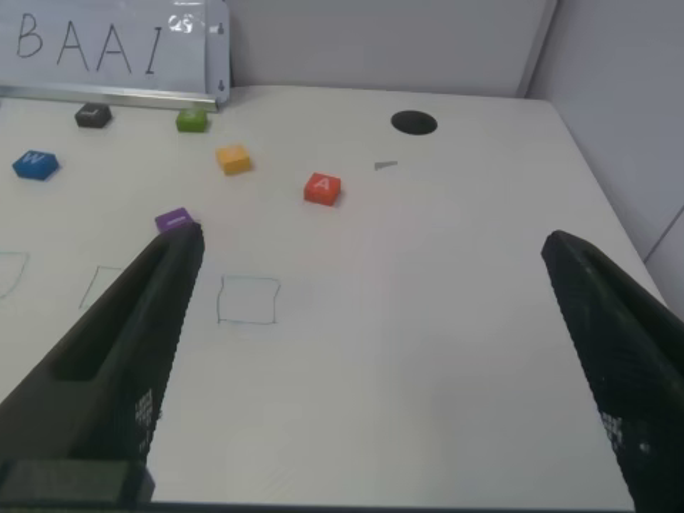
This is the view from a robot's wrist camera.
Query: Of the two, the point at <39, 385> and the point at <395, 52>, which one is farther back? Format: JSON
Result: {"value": "point at <395, 52>"}
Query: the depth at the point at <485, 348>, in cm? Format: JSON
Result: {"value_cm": 36.2}
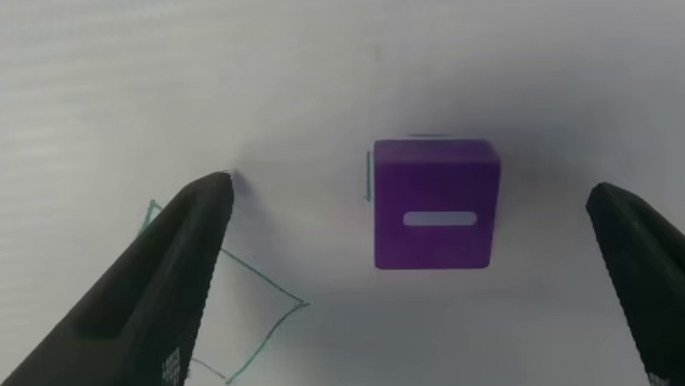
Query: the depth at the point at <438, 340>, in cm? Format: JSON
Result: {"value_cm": 15.0}
